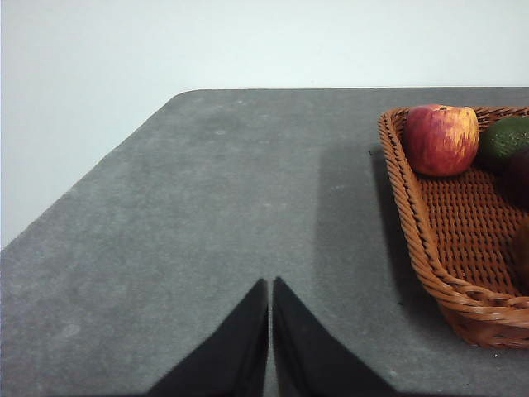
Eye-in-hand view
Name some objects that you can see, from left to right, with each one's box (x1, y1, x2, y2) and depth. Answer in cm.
brown wicker basket: [379, 107, 529, 348], 31.1 cm
red apple: [403, 104, 479, 176], 35.1 cm
green avocado: [476, 116, 529, 175], 36.0 cm

